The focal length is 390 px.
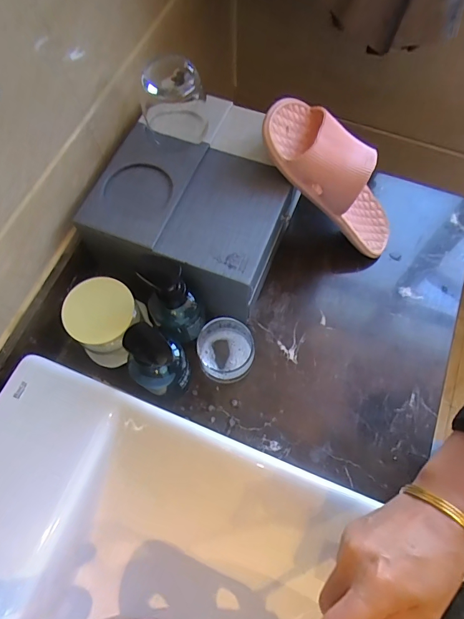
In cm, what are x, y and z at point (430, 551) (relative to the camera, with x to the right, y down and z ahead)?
(12.0, 14.6, 23.5)

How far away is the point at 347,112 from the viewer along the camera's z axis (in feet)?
2.765

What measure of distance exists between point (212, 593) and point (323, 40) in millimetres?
811

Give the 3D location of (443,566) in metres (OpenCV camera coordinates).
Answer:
(0.126, 0.153, 0.232)

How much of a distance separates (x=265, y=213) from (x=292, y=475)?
0.295 meters

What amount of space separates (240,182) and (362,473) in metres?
0.395

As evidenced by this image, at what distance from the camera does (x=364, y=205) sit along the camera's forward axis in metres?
0.576

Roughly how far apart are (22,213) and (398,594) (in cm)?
45.5

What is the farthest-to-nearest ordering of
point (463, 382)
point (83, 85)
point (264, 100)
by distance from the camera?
point (463, 382), point (264, 100), point (83, 85)

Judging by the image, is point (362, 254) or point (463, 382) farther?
point (463, 382)

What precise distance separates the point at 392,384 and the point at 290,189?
0.289 meters

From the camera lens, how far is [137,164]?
0.502 m

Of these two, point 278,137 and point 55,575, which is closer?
point 55,575

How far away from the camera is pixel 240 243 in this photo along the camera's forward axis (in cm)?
46.0

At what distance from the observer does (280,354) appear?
1.776 feet

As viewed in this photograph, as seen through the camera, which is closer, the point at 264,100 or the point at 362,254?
the point at 362,254

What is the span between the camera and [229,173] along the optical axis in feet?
1.661

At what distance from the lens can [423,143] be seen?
84.7cm

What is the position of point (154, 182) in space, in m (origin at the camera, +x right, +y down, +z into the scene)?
(-0.097, -0.158, 0.487)

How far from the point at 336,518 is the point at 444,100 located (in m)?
0.772

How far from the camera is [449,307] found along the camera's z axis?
0.559m

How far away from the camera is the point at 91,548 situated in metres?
0.404

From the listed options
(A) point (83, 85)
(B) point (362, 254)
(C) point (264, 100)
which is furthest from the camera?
(C) point (264, 100)
